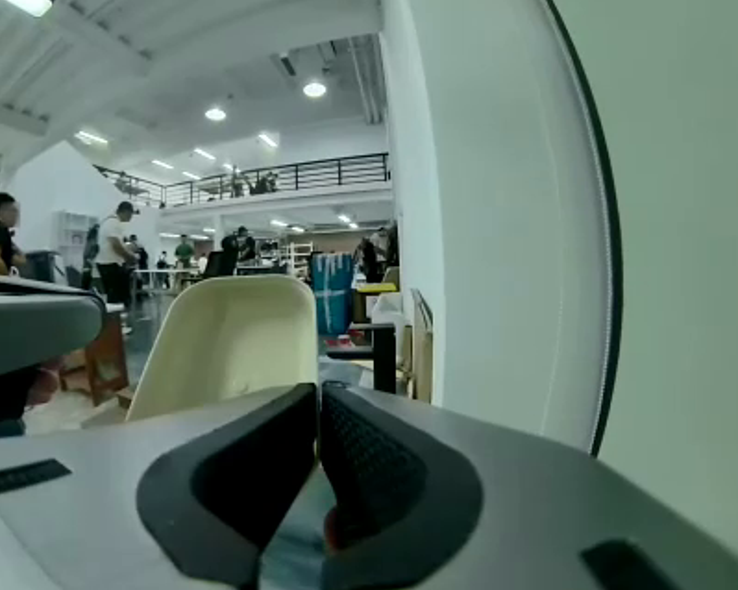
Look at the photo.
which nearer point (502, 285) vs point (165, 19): Point (502, 285).
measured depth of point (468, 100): 32.0 cm.
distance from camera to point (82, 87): 124.2 cm.
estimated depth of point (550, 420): 37.2 cm.
